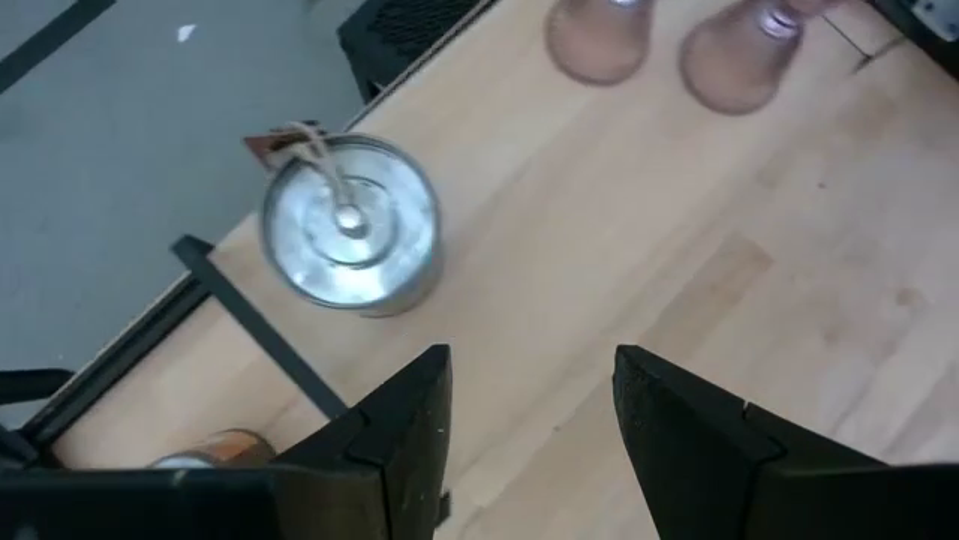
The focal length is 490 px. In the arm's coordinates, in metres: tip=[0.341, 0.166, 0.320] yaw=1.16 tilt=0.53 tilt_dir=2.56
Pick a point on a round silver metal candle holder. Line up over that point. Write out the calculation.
Round silver metal candle holder: pixel (352, 222)
Going straight down, the gripper lands at: (472, 360)
Gap right in the image: about -0.056 m
Gap up in the image: about 0.056 m
Image right, in the arm's axes = (cos(yaw), sin(yaw)) = (cos(1.16), sin(1.16)) = (0.399, 0.917)
Image up, in the arm's axes = (-sin(yaw), cos(yaw)) = (-0.917, 0.399)
Move = gap right * image right + gap up * image up = -0.056 * (0.399, 0.917) + 0.056 * (-0.917, 0.399) = (-0.074, -0.029) m
Target = tip + move = (0.341, 0.166) + (-0.074, -0.029) = (0.267, 0.137) m
Distance to move = sqrt((-0.074)^2 + (-0.029)^2) = 0.079 m
Lined up before the move (within 0.02 m)? 0.079 >= 0.02, so no
